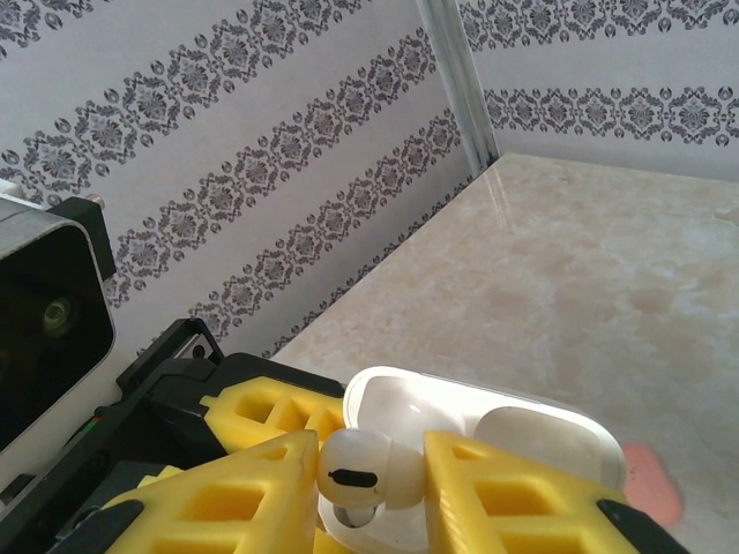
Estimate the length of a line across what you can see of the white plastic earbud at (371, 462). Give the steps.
Real size ≈ 1.3 cm
Edges: (369, 507), (373, 432)
Size in the image = √((373 - 369)² + (507 - 432)²) = 75 px
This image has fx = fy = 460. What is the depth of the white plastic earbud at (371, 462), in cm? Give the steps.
Distance from the camera = focal length · real size / size in the image = 460 · 1.3 / 75 = 8.0 cm
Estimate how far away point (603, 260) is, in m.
0.515
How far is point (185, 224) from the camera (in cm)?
58.5
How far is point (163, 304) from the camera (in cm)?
60.1
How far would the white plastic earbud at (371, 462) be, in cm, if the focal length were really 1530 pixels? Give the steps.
Distance from the camera = focal length · real size / size in the image = 1530 · 1.3 / 75 = 26.5 cm
